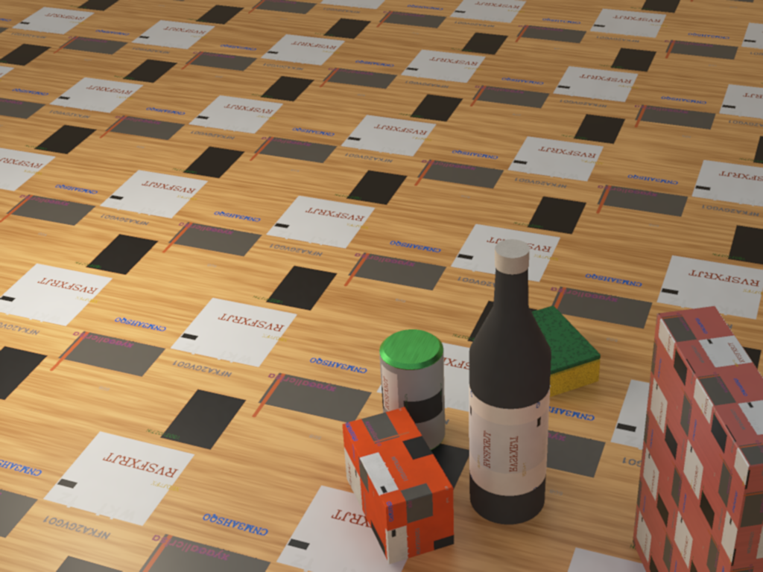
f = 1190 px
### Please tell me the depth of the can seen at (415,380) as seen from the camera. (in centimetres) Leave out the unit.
120.5

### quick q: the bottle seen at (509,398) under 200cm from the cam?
Yes

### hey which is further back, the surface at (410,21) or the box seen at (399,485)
surface at (410,21)

